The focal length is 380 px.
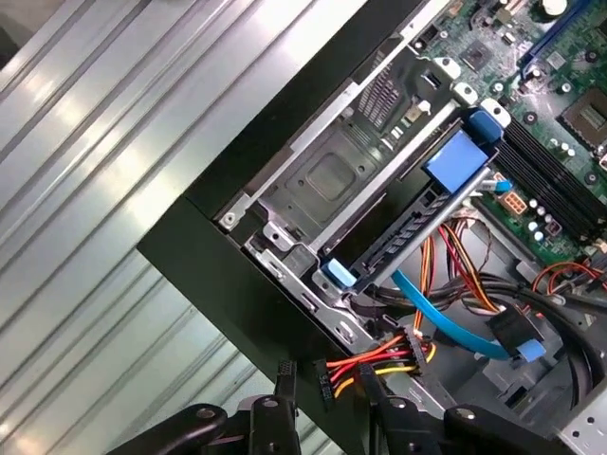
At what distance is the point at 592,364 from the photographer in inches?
9.17

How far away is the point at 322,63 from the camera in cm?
17.6

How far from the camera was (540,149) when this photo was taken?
0.319 m

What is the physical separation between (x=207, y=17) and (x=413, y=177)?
0.914 feet

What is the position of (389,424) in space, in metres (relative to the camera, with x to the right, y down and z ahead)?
(0.022, 0.049, 0.096)

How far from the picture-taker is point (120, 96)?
1.171ft

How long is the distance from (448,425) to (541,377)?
0.299 m

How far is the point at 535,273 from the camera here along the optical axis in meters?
0.333

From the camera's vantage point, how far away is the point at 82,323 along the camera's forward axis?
1.192ft

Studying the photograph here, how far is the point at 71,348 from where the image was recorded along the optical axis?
0.364 metres

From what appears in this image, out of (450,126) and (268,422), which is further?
(450,126)

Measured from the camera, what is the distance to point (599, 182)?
12.81 inches

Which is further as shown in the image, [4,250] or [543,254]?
[4,250]

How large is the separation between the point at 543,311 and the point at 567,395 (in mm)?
61

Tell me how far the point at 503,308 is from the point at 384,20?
0.780ft

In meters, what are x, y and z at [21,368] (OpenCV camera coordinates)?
(-0.278, 0.134, 0.365)

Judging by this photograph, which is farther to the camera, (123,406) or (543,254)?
(123,406)

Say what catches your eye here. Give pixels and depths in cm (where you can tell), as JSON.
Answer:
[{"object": "blue data cable", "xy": [445, 321]}, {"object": "black power connector", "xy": [322, 382], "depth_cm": 16.3}, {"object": "disk", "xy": [408, 227], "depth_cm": 19.8}, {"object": "metal drive cage", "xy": [327, 181], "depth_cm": 34.7}]
